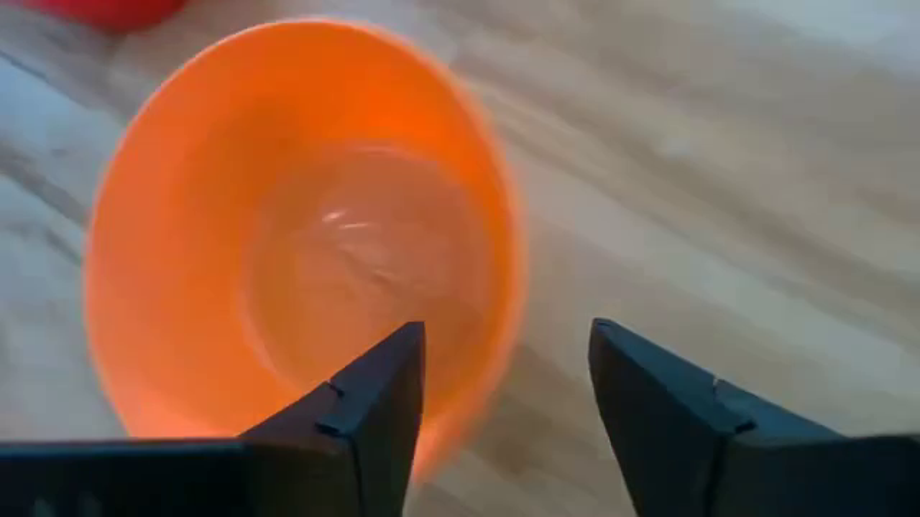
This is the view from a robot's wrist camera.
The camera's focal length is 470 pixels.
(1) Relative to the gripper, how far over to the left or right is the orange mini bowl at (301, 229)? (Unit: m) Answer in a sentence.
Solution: The lateral move that lines the hand up with the orange mini bowl at (301, 229) is 0.061 m left.
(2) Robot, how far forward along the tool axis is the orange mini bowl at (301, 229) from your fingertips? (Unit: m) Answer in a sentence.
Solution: The along-axis distance from the fingertips to the orange mini bowl at (301, 229) works out to 0.039 m.
